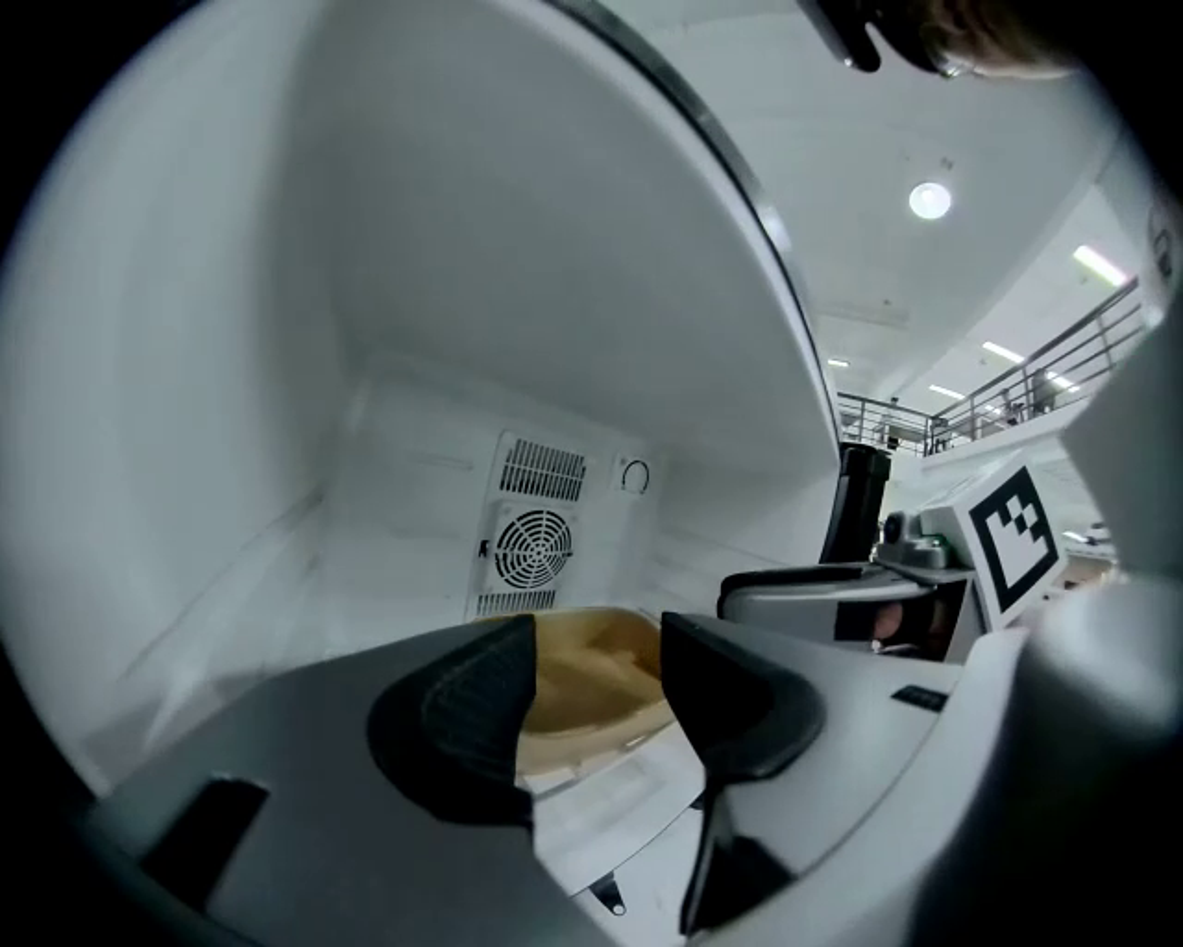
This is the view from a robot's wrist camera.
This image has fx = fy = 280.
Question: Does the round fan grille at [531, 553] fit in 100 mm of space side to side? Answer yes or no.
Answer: Yes.

